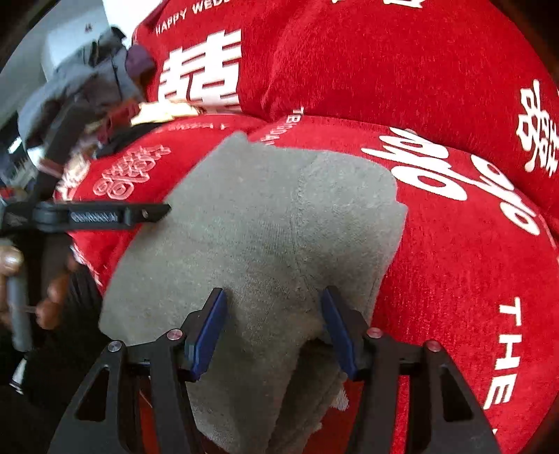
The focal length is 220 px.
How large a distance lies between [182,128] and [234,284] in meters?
0.528

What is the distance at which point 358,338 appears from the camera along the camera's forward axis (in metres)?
0.072

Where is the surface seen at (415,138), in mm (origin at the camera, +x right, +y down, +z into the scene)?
(277, -196, 322)

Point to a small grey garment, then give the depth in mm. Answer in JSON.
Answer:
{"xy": [273, 223], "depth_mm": 151}

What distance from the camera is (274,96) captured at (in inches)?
16.80

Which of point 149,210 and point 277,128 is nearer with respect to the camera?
point 149,210

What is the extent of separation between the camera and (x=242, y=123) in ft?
1.608

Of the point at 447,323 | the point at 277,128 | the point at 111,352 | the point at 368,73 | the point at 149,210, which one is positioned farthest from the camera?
the point at 277,128

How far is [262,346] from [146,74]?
955 millimetres

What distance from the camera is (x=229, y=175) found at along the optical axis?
204 millimetres

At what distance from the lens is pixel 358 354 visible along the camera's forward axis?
0.066m

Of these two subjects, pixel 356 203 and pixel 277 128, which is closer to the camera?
pixel 356 203

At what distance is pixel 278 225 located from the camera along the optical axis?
150 millimetres

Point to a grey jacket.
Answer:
[87,80]

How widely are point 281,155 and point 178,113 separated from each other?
542mm

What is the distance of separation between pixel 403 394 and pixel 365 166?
7.68 inches

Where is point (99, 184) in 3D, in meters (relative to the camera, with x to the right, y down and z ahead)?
(-0.408, -0.124, 0.368)

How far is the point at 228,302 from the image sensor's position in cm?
12.1

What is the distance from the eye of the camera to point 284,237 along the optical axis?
0.142 m
